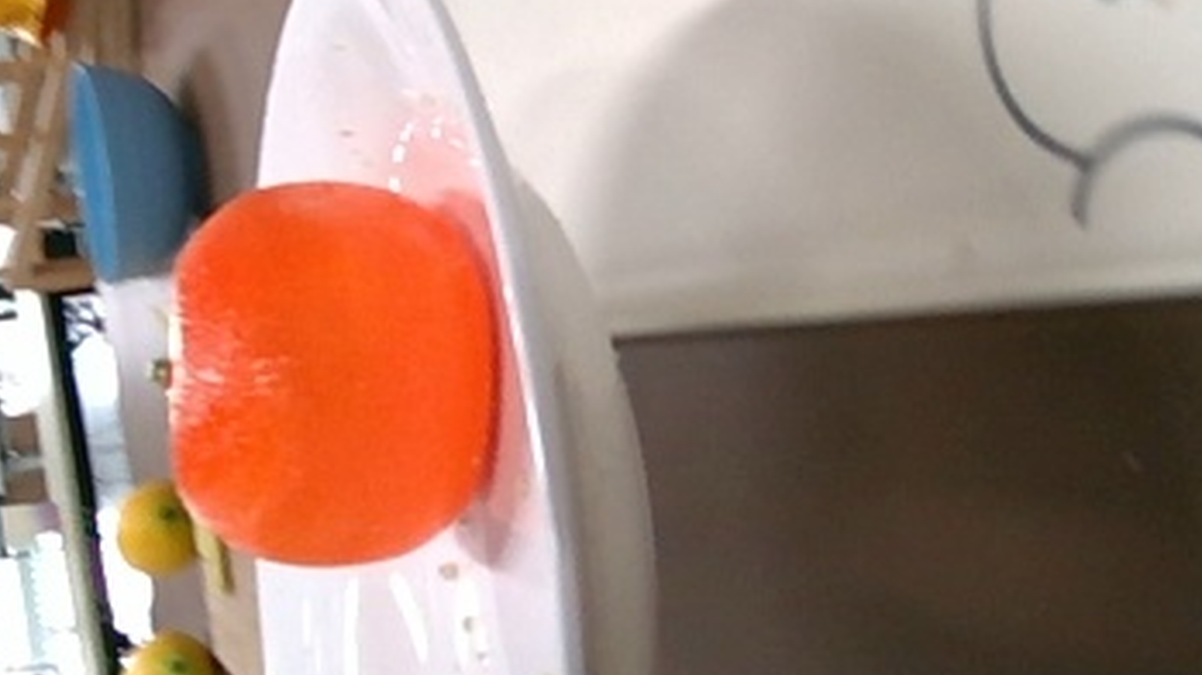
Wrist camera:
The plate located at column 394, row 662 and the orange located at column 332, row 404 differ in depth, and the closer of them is the orange.
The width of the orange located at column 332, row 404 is 5.2 cm.
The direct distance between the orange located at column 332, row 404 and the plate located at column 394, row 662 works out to 9.5 cm.
